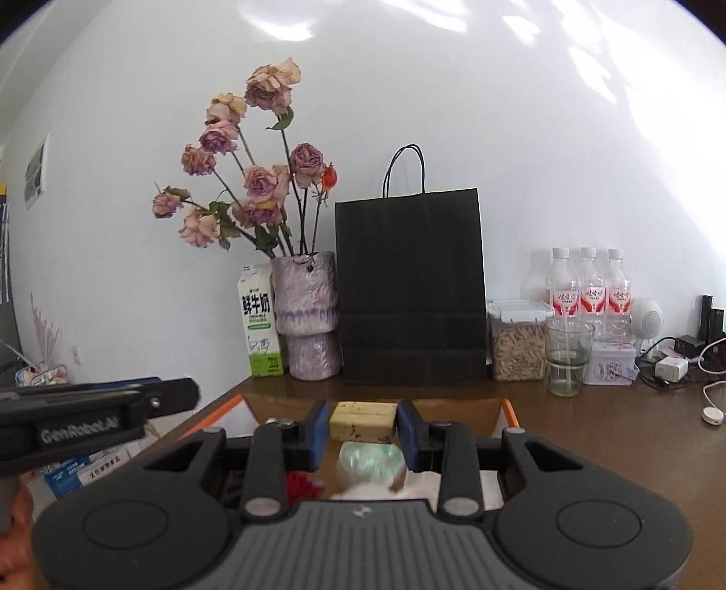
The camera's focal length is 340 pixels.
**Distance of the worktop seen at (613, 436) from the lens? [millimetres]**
Estimated at 331 millimetres.

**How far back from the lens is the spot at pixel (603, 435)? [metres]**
That's 0.337 metres.

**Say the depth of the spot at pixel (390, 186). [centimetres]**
61.0 centimetres.

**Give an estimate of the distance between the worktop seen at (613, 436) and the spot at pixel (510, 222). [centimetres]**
The distance is about 42.3 centimetres.

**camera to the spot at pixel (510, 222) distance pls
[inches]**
The depth is 22.8 inches.

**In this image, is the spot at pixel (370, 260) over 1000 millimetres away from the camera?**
No.

